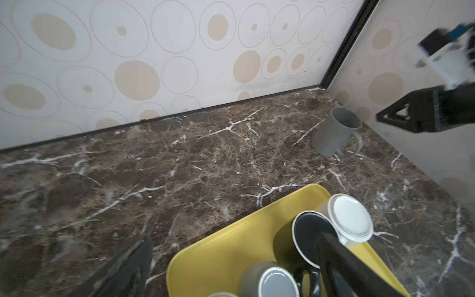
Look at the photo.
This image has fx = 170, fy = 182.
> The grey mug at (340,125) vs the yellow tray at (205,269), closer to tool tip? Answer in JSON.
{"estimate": "yellow tray"}
